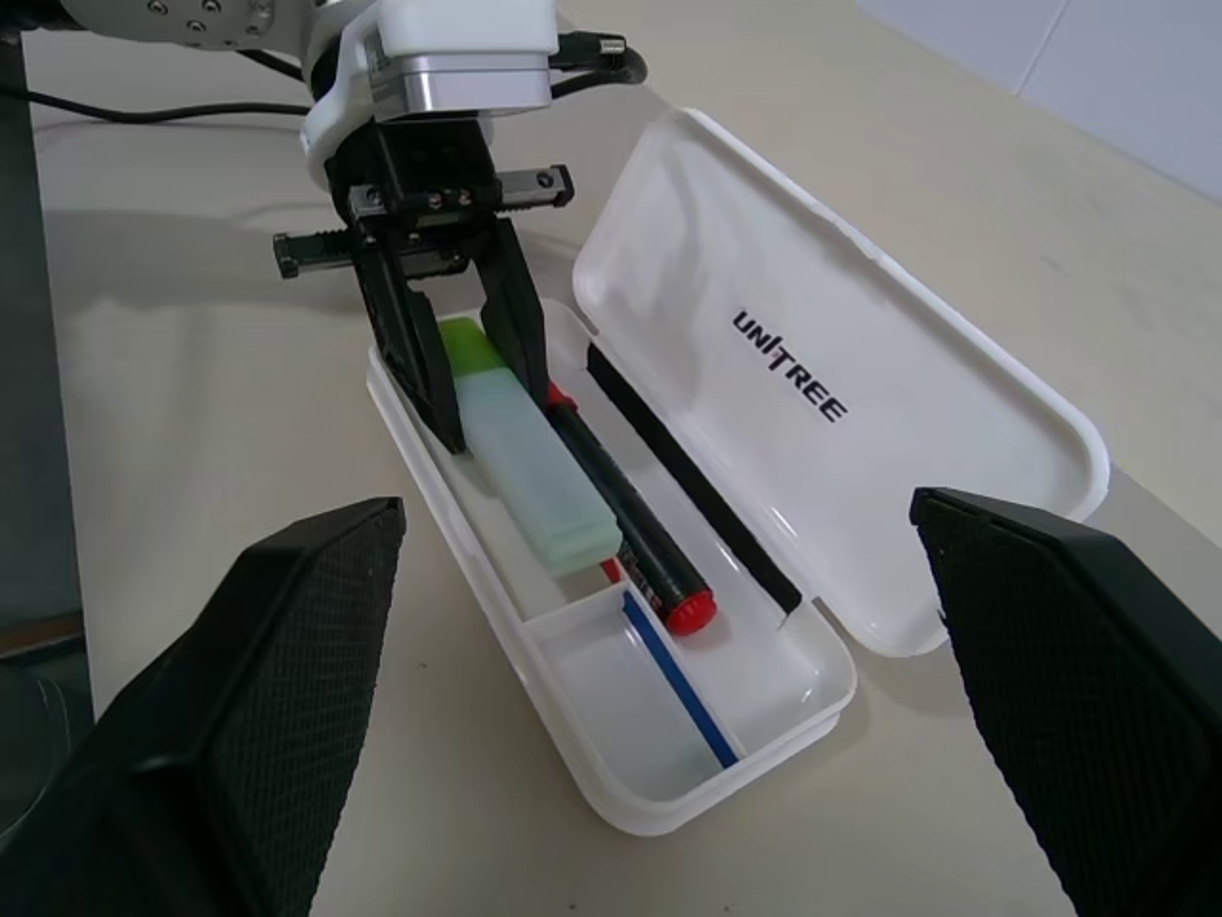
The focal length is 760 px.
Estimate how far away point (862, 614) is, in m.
0.240
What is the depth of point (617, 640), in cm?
23.0
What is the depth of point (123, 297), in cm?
29.5
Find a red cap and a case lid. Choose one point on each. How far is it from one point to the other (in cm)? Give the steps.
Red cap: pixel (694, 612), depth ≈ 23.2 cm
Case lid: pixel (812, 377), depth ≈ 25.4 cm
Offset across the image ≈ 8.6 cm
Depth offset = 25.4 - 23.2 = 2.2 cm
Straight-line distance = √(offset across the image² + depth offset²) = √(8.6² + 2.2²) = 8.9 cm
